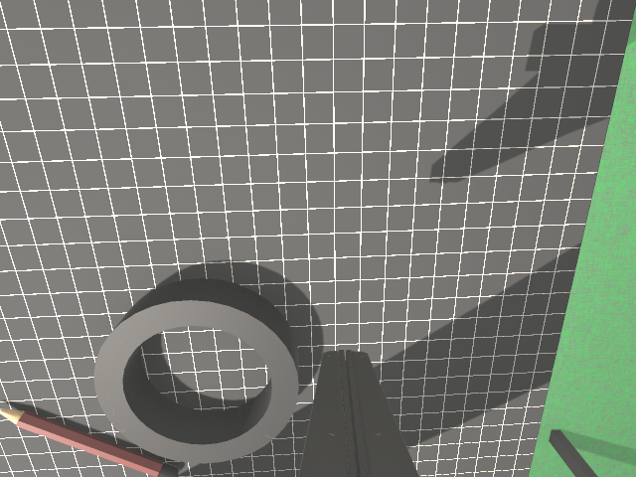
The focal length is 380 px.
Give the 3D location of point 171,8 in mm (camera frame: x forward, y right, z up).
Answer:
(159, -62, 97)

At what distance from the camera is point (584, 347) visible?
120.1 centimetres

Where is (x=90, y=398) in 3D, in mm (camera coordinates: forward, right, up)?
(224, -134, -95)

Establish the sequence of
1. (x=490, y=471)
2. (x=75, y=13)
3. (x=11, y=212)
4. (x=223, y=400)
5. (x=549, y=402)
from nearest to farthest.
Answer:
(x=75, y=13), (x=11, y=212), (x=223, y=400), (x=490, y=471), (x=549, y=402)

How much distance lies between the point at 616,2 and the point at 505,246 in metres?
0.120

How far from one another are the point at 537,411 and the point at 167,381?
0.234 m

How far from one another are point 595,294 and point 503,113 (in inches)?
48.63

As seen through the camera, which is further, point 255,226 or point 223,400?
point 223,400

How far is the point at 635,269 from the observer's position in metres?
1.116

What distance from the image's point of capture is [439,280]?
21.0 centimetres

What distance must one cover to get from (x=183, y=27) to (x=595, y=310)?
1382mm

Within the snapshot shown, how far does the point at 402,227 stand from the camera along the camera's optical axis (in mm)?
198

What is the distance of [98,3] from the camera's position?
15.7 cm

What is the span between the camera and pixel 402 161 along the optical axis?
186 mm

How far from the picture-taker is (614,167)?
1.007 meters

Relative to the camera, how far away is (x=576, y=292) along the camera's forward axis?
1.132 metres

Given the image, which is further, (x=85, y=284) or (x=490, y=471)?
(x=490, y=471)

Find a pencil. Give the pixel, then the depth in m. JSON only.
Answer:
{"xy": [89, 443], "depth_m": 0.226}
